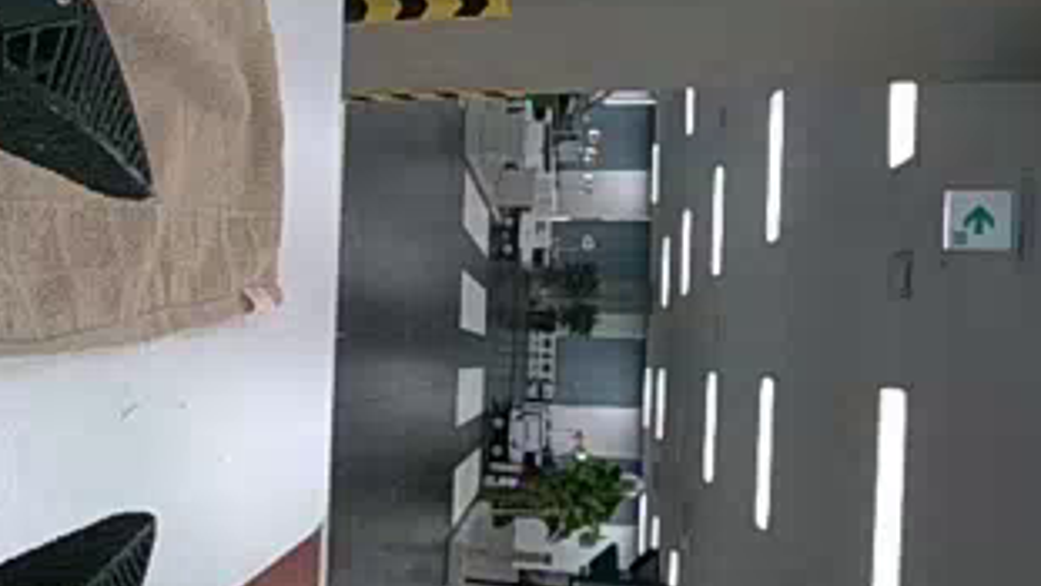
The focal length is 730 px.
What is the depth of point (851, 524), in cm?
426.0
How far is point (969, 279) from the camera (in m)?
3.112
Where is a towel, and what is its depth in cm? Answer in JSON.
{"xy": [51, 266], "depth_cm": 30.4}
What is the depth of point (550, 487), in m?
8.985
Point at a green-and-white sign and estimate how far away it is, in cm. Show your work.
Pixel: (979, 229)
Edge pixels: (980, 192), (980, 249)
Apparent size = 249 − 192 = 57 px
True size ≈ 21.6 cm
Depth = focal length × true size / apparent size = 730 × 21.6 / 57 = 276.6 cm
